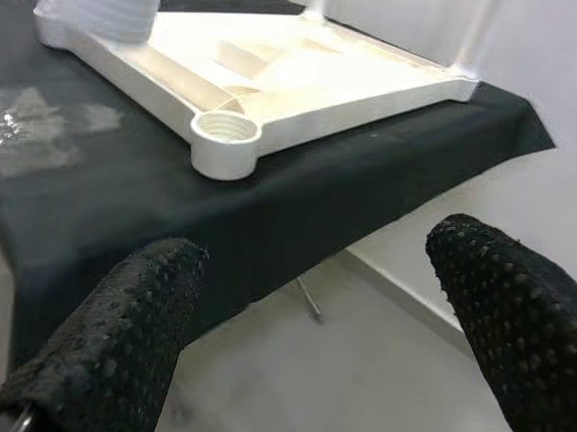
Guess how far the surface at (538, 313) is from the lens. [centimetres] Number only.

6.5

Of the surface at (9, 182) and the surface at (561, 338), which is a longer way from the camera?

surface at (9, 182)

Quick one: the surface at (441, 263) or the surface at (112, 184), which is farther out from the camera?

surface at (112, 184)

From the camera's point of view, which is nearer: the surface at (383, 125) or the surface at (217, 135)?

surface at (217, 135)

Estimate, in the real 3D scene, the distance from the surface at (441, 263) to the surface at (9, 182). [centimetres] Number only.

29.0

